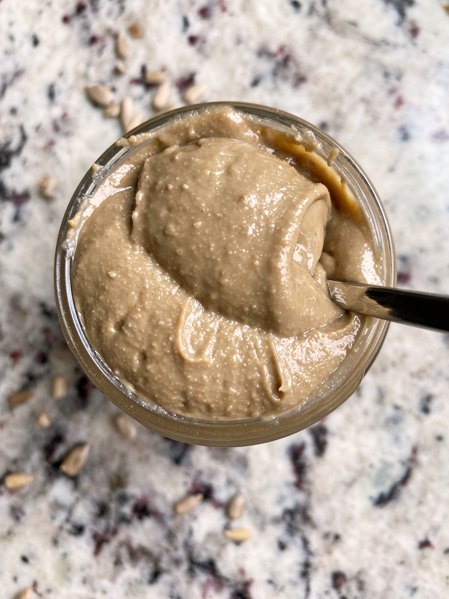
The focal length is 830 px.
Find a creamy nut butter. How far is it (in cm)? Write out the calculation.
Location: (220, 268)
Edges: (212, 419), (227, 109)
Size in the image = √((227 − 212)² + (419 − 109)²) = 310 px
Physical size ≈ 7.0 cm
Depth = focal length × physical size / size in the image = 830 × 7.0 / 310 = 18.7 cm
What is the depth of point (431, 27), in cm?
23.9
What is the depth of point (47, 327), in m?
0.236
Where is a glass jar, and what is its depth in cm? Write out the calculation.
Location: (246, 425)
Edges: (126, 411), (359, 166)
Size in the image = √((359 − 126)² + (411 − 166)²) = 338 px
Physical size ≈ 8.2 cm
Depth = focal length × physical size / size in the image = 830 × 8.2 / 338 = 20.1 cm
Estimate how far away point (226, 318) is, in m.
0.187
